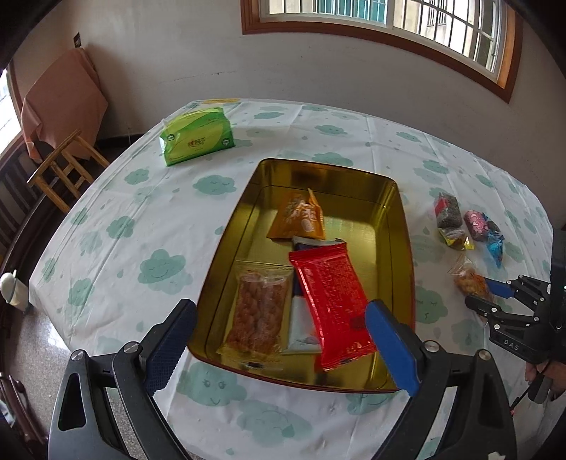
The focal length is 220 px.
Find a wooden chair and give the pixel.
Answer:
(63, 166)

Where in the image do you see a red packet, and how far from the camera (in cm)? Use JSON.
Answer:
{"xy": [329, 297], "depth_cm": 17.9}

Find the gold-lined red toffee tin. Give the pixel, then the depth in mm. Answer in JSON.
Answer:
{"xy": [354, 177], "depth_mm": 257}

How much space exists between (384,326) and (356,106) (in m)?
1.220

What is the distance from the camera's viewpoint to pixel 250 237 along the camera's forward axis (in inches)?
10.00

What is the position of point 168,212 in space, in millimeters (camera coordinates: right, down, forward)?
(-162, -40, 282)

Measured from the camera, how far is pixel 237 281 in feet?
0.720

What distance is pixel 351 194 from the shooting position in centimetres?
28.1

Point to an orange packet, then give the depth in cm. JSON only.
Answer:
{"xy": [299, 219], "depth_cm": 23.7}

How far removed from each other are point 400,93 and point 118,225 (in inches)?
50.09

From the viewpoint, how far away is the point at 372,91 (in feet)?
2.862

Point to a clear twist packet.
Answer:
[259, 315]

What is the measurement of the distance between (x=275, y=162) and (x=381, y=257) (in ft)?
0.574

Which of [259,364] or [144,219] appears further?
[144,219]

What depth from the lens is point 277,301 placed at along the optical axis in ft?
0.623

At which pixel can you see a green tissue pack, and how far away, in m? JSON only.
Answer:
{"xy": [196, 139], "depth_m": 0.331}

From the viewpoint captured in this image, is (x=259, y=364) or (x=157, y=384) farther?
(x=259, y=364)

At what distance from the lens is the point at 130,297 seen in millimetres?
208

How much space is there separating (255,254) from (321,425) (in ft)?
0.628

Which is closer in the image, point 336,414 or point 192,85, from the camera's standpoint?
point 336,414

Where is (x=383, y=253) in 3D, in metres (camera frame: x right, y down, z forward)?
(0.121, 0.016, 0.240)

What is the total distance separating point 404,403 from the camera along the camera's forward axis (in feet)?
0.462

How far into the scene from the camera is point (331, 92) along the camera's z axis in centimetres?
95.3
